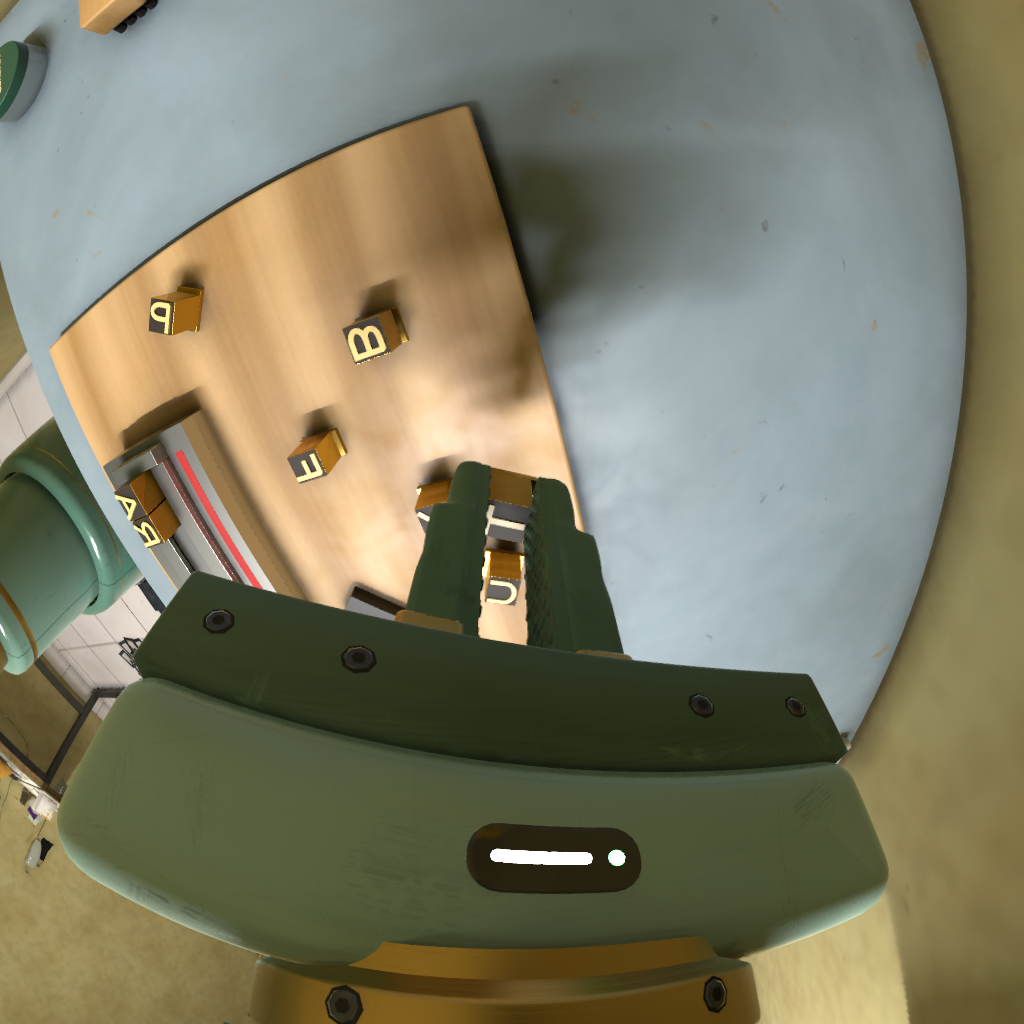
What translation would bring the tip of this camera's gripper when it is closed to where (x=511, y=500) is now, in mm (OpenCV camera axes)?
(1, 1, -7)

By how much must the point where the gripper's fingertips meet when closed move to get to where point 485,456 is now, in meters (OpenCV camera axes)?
(-0.010, -0.020, 0.053)

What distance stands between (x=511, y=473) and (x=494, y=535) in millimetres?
24

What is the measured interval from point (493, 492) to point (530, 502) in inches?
0.47

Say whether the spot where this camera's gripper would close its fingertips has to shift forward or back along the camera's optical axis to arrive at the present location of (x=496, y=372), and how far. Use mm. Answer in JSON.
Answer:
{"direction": "forward", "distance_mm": 34}

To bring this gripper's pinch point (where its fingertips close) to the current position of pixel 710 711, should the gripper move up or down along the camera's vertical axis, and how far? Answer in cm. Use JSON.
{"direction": "down", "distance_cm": 3.5}

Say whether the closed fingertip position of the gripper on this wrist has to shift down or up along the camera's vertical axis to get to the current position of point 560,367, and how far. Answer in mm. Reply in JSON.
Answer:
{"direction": "up", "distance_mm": 58}

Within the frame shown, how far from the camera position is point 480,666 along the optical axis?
6.1cm

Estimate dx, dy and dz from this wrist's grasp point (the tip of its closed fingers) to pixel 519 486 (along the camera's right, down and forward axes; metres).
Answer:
(0.004, -0.003, 0.002)

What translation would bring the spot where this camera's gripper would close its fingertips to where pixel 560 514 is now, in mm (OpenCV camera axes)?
(15, 6, -23)

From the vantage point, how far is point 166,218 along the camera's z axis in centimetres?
14.9

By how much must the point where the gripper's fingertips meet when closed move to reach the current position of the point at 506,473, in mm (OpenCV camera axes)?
(0, -8, 8)

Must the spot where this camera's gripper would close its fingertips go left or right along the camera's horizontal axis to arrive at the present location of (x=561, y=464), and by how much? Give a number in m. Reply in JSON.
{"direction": "right", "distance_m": 0.024}

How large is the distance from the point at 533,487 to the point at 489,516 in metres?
0.025

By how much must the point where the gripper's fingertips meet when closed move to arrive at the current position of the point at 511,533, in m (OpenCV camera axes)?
(0.001, 0.012, -0.003)

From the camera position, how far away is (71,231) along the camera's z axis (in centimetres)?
14.0

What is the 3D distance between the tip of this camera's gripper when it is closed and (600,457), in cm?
8.2

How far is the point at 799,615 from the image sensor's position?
28.0 cm

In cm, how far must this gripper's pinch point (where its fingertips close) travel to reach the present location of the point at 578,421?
7.5

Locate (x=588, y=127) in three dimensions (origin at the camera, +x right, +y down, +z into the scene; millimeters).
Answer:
(31, -155, 142)
